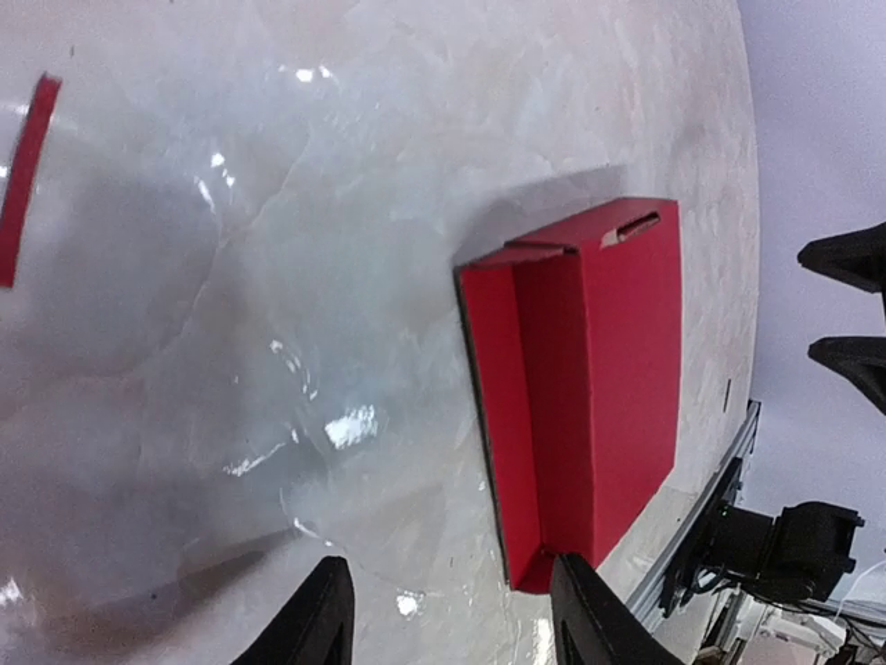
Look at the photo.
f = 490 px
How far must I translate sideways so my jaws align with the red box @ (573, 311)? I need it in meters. The left-right offset of the red box with respect to the end effector is 0.035m right.
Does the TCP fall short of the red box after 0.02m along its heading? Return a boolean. true
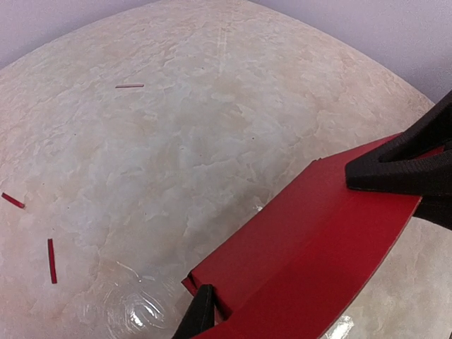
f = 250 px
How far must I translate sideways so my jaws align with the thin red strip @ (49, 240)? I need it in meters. The left-right offset of the thin red strip @ (49, 240) with respect to the end effector is 0.140m left.
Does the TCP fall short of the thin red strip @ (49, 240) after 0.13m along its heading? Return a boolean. false
